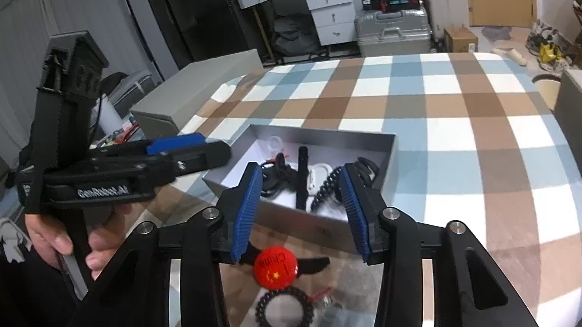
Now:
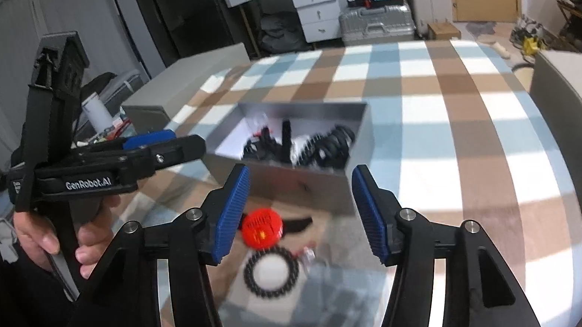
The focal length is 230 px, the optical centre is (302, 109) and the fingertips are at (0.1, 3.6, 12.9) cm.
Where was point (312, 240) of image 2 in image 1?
[329, 285]
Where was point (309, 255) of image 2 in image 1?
[325, 301]
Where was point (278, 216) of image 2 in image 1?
[293, 255]
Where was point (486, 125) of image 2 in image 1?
[513, 155]
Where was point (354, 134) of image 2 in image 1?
[379, 169]
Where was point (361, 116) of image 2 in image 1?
[389, 150]
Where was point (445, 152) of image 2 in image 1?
[472, 186]
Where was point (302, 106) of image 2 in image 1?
[321, 131]
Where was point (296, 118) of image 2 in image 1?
[314, 145]
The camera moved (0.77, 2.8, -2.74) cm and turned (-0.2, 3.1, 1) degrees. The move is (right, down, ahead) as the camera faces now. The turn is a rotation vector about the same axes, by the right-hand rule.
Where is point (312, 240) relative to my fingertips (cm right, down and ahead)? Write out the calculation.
Match in image 1: (329, 285)
Lens distortion: too large to triangulate
Depth ≈ 18.5 cm
Right of the camera ≈ 1.0 cm
Down from the camera ≈ 12.0 cm
Offset = (right, down, depth) − fingertips = (1.0, 12.0, 18.5) − (0.1, 3.6, 12.9) = (0.9, 8.4, 5.6) cm
Would closing now pinch that exact spot? no
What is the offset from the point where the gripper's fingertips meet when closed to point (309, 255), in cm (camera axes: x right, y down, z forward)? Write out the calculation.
Match in image 1: (325, 301)
Lens distortion: too large to triangulate
Depth ≈ 17.2 cm
Right of the camera ≈ 0.6 cm
Down from the camera ≈ 12.8 cm
Offset = (right, down, depth) − fingertips = (0.6, 12.8, 17.2) − (0.1, 3.6, 12.9) = (0.5, 9.2, 4.3) cm
Would closing now pinch that exact spot? no
